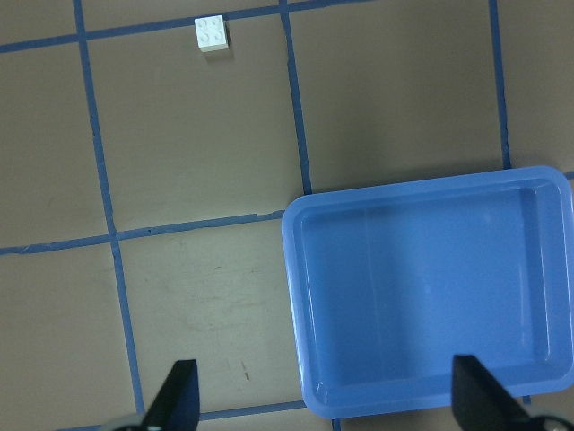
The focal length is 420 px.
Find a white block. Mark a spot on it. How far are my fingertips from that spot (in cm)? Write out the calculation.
Where the fingertips would meet: at (321, 366), depth ≈ 16.0 cm
White block: at (210, 27), depth ≈ 47.0 cm
Ahead = object depth − fingertip depth = 47.0 − 16.0 = 31.0 cm
Right of the fingertips ≈ -10.2 cm
Down from the fingertips ≈ -27.2 cm
Straight-line distance = √(ahead² + right² + down²) = √(31.0² + (-10.2)² + (-27.2)²) = 42.5 cm
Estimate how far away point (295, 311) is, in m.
0.481
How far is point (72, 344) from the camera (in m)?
0.515
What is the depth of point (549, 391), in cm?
48.4
